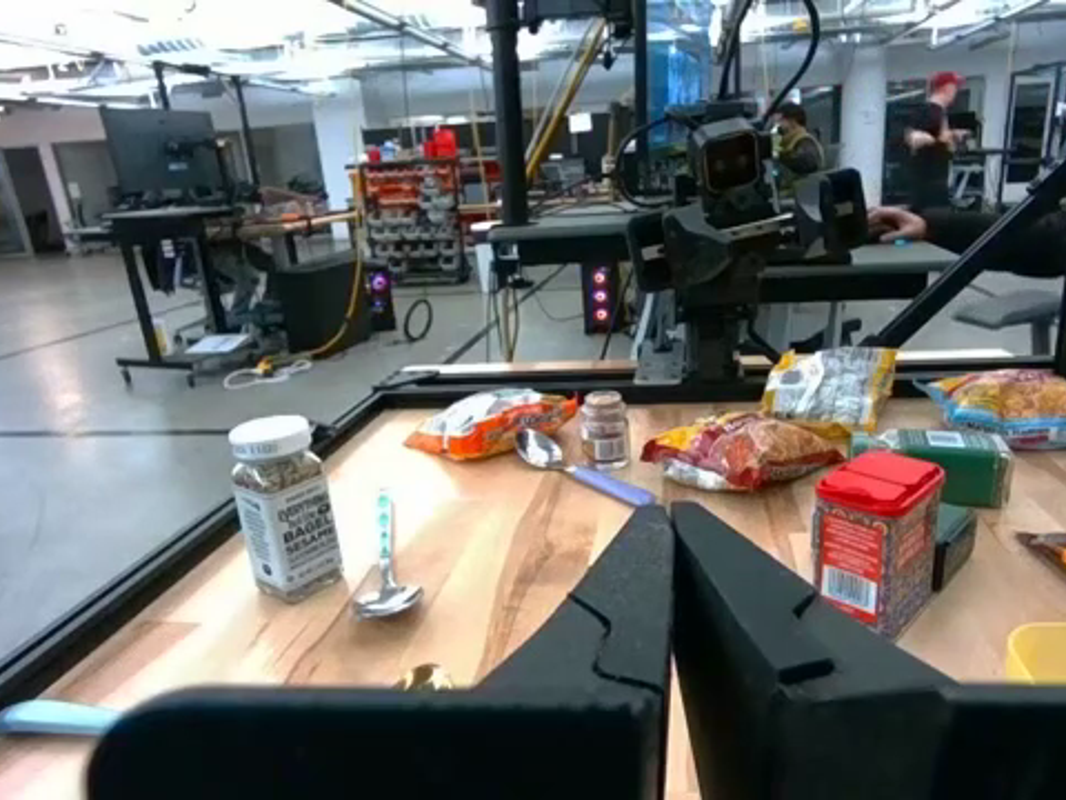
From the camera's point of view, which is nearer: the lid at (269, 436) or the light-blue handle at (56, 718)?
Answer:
light-blue handle
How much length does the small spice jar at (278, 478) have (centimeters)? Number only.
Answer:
11.4
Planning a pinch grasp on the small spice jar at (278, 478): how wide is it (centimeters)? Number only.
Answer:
5.4
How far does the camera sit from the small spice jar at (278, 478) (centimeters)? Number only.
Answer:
42.8
